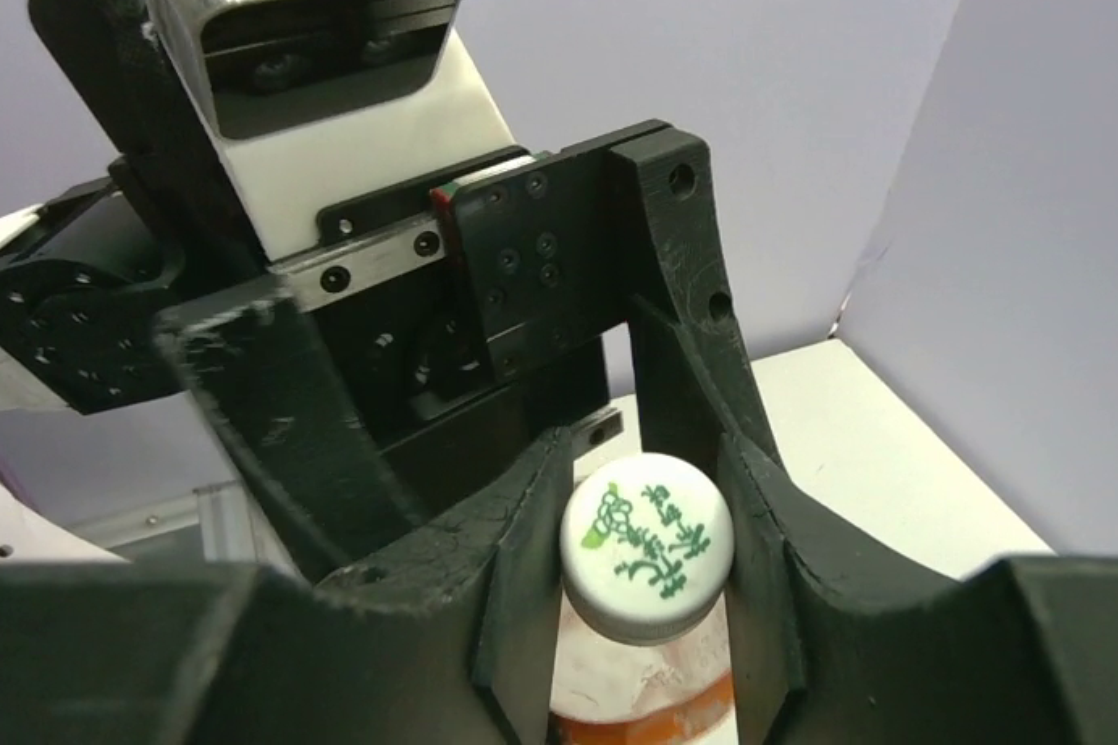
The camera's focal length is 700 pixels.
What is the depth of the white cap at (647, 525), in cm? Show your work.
Actual size ≈ 3.0 cm
Opposite edges: (647, 454), (647, 643)
Size in pixels = 643 − 454 = 189 px
Depth = focal length × actual size / size in pixels = 700 × 3.0 / 189 = 11.1 cm
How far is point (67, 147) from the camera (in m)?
0.450
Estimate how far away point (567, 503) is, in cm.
11.8
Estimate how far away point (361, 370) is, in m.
0.143
